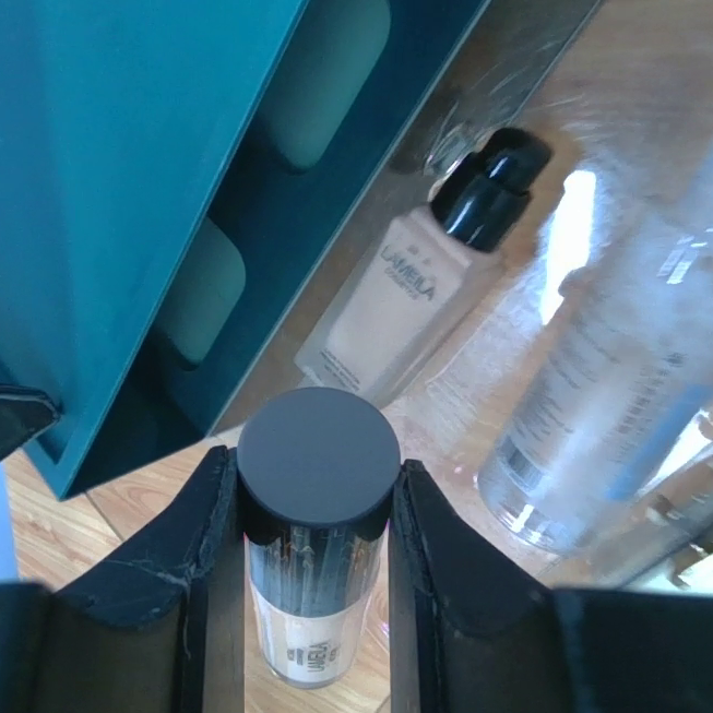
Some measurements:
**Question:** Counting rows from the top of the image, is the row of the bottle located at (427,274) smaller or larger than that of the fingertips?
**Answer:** Smaller

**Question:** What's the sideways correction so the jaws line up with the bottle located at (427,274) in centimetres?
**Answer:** Right by 2.9 cm

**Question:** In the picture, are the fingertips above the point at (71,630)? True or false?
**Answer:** True

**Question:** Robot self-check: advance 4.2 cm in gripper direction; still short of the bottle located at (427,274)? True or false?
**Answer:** True

